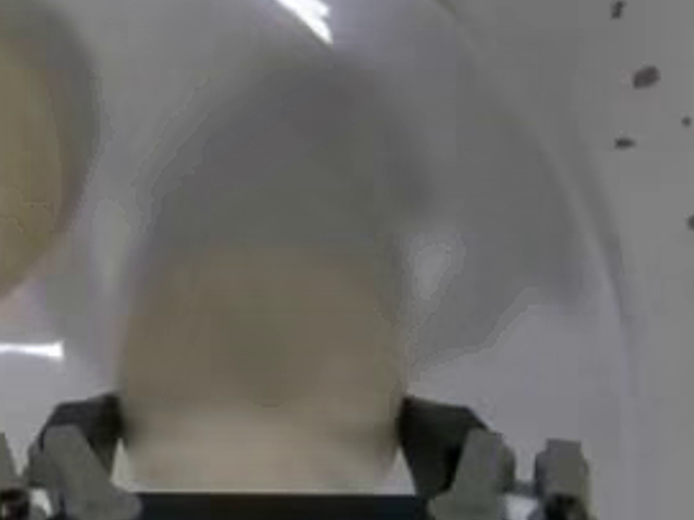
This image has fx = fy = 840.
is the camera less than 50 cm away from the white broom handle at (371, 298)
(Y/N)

I can't see the white broom handle here.

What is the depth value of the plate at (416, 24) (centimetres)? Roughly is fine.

24 cm.

